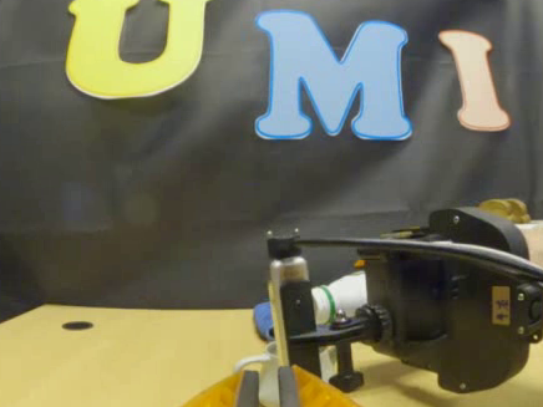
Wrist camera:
Could you estimate how far pixel (250, 198) is from the camera? Tell me briefly. Close to 0.816 metres.
Does pixel (187, 366) appear closer to the camera than pixel (331, 204) in this picture? yep
Find the distance between pixel (224, 191) and the camera. Tell me briefly. About 0.809 metres.
What distance separates pixel (430, 75) from pixel (331, 204)? Tell me briefly. ~0.434 metres
What distance is pixel (223, 271) from the camera at? Tell me briefly. About 0.814 metres from the camera.
How far away does pixel (430, 75) sit from the point where this was shot? Tell me briefly. About 0.867 metres.
If you measured straight from pixel (223, 271) to pixel (405, 41) with a ruler, what would you get? Tell me briefly. Around 0.738 metres, point to point.
